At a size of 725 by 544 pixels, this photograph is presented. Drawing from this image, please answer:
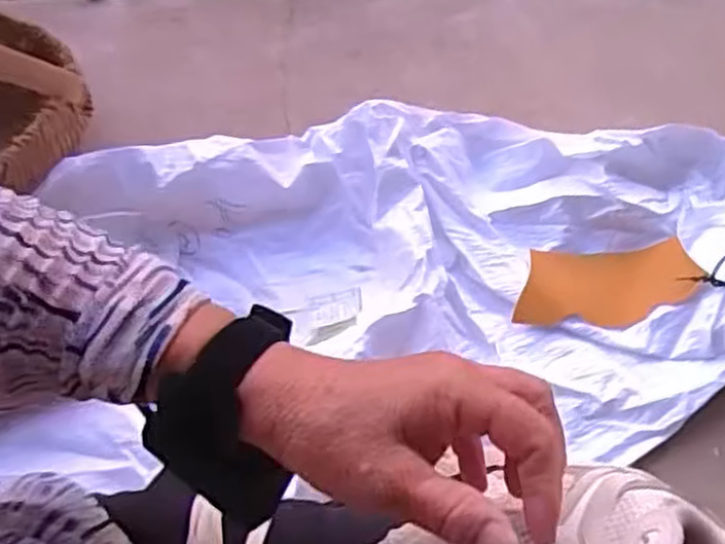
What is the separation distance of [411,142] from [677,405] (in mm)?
473

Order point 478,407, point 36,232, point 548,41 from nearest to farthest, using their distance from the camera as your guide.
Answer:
point 478,407 → point 36,232 → point 548,41

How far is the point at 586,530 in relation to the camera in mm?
336

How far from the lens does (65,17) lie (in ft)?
4.213

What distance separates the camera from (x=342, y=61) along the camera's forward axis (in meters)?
1.205

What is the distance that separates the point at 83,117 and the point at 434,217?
471mm

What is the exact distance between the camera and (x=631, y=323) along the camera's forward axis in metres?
0.840

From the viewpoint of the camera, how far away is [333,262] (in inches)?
38.45

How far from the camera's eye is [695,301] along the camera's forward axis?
811mm

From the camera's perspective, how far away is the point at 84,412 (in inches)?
33.29

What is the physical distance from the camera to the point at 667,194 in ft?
3.062

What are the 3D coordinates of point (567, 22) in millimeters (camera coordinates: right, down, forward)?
(360, -438, 1145)

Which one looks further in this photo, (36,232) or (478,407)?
(36,232)

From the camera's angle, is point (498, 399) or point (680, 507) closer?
point (498, 399)

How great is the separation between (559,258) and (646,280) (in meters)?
0.118

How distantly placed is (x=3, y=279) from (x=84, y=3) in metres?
1.122

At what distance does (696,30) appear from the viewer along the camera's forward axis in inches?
41.43

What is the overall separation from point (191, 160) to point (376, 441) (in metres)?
0.713

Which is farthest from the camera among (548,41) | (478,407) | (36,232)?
(548,41)

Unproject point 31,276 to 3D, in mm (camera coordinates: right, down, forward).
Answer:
(-132, -3, 326)

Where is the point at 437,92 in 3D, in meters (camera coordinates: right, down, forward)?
(0.132, -0.310, 1.171)

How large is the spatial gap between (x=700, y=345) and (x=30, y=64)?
0.842 metres
